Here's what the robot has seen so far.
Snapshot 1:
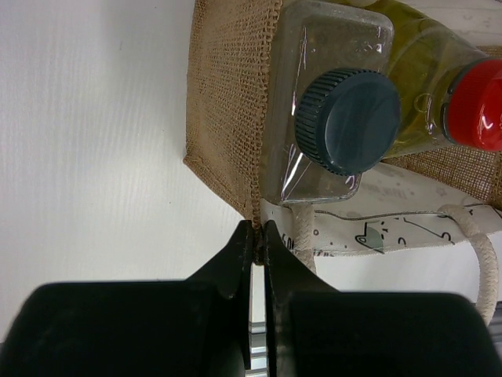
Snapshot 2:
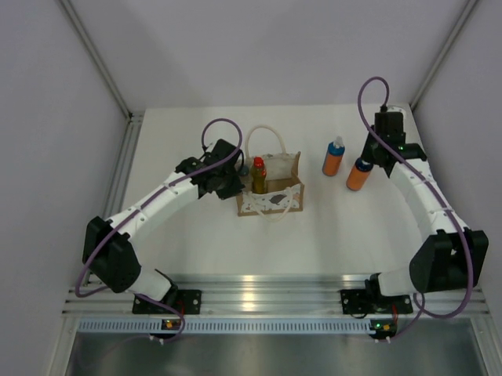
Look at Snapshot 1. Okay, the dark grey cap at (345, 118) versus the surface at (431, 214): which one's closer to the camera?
The dark grey cap at (345, 118).

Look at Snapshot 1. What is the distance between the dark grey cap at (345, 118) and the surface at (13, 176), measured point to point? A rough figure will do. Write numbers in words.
Twenty-five centimetres.

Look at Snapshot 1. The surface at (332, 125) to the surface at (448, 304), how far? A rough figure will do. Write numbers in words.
Seven centimetres.

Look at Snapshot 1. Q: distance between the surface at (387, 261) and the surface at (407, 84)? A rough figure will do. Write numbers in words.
Thirty-four centimetres.

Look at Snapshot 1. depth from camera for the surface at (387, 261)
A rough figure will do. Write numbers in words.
Forty-one centimetres.

